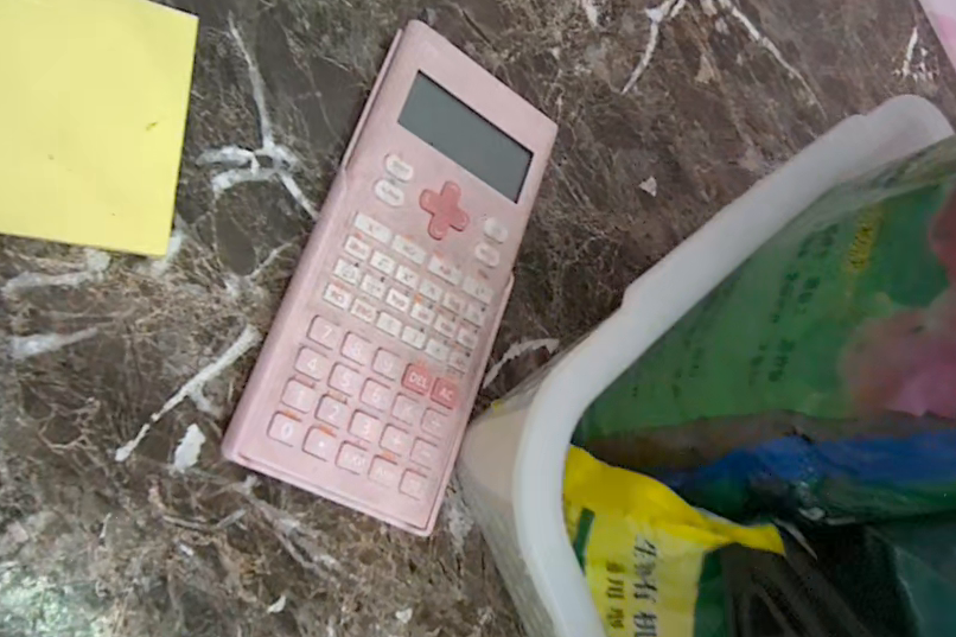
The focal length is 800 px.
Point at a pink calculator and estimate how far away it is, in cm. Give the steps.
Pixel: (367, 377)
Edge pixels: (324, 494), (488, 73)
Span in the image = √((488 − 324)² + (494 − 73)²) = 452 px
True span ≈ 15.8 cm
Distance from the camera = focal length × true span / span in the image = 800 × 15.8 / 452 = 28.0 cm
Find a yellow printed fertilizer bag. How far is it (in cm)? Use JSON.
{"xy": [644, 541], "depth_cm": 21.4}
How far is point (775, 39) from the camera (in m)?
0.450
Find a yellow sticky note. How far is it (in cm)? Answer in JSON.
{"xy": [43, 67], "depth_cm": 23.5}
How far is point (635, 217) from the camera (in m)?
0.375
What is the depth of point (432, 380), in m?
0.287
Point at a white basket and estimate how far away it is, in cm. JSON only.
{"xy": [517, 443], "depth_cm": 20.7}
